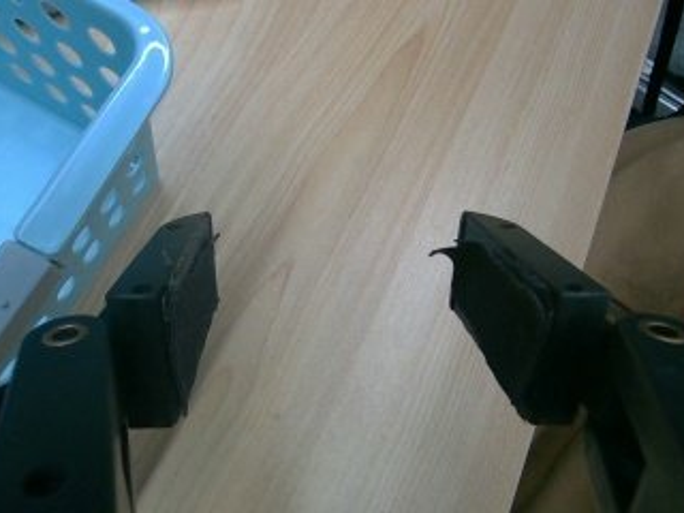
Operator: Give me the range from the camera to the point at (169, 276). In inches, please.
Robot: 3.1 inches
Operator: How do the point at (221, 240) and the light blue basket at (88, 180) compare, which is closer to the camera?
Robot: the light blue basket at (88, 180)
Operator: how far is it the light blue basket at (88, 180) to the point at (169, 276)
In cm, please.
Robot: 4.1 centimetres
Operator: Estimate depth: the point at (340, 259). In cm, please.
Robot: 19.9 centimetres
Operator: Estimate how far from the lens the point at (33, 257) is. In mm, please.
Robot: 95 millimetres
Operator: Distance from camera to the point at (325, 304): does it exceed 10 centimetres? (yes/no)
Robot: yes
